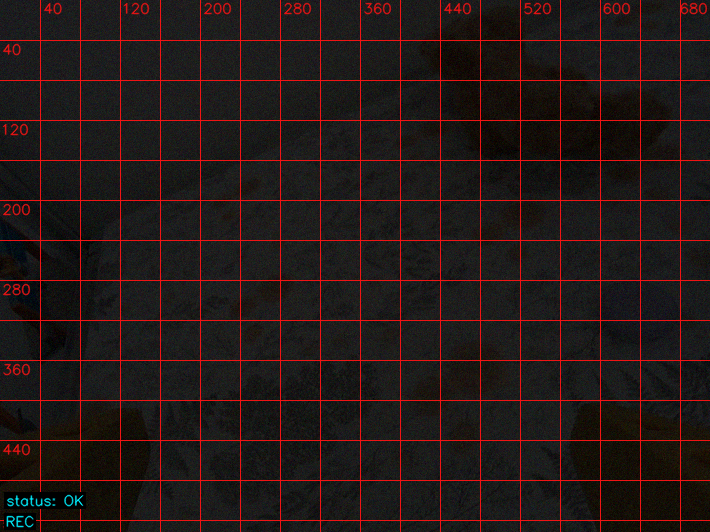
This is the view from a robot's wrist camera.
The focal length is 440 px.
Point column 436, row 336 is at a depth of 37 centimeters.
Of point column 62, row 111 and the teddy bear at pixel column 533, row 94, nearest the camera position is the teddy bear at pixel column 533, row 94.
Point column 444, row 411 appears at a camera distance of 33 centimeters.
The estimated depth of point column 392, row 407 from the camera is 34 centimeters.
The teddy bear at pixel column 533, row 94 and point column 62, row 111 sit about 60 centimeters from each other.
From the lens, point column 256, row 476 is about 34 centimeters away.
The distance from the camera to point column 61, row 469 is 7 centimeters.
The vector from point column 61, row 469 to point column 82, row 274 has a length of 68 centimeters.
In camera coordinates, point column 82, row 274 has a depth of 65 centimeters.
